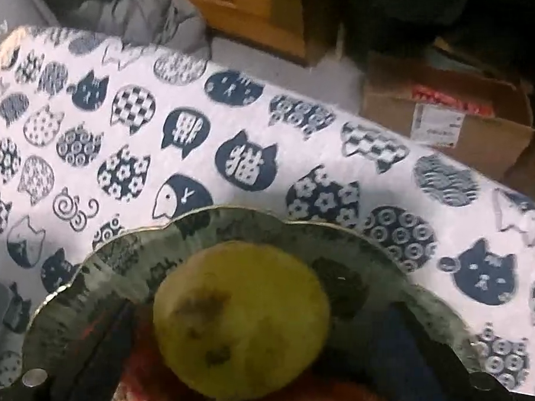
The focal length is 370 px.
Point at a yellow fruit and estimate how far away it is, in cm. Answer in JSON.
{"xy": [244, 319], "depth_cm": 10.9}
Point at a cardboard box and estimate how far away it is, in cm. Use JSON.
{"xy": [451, 112], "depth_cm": 44.6}
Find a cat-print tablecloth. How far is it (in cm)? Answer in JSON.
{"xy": [332, 159], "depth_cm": 20.4}
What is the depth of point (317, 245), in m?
0.154
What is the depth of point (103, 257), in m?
0.186
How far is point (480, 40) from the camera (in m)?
0.492
